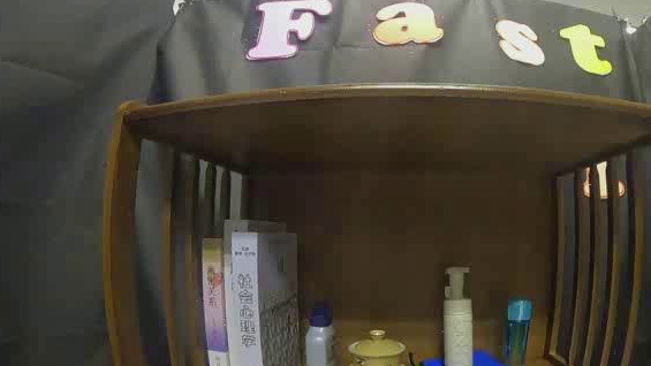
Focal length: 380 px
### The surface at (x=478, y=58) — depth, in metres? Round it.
1.09 metres

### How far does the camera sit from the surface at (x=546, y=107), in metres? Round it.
0.28 metres

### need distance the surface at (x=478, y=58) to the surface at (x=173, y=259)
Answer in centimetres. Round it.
110 centimetres

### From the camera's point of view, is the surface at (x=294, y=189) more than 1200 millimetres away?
No

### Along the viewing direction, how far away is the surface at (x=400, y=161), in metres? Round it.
0.54 metres

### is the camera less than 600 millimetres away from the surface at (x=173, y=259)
Yes

